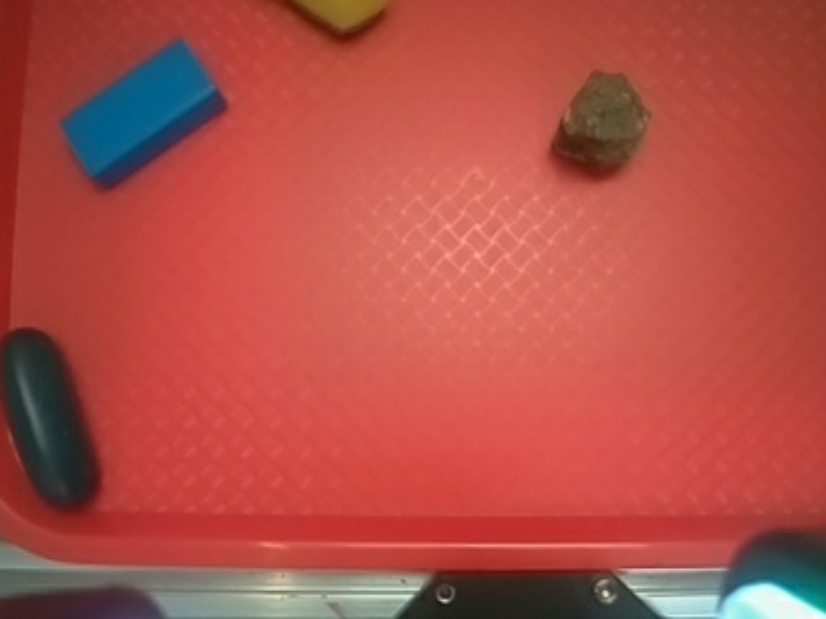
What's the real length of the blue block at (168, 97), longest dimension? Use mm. 59
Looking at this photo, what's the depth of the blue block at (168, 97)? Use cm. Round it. 28
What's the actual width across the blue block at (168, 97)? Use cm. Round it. 3
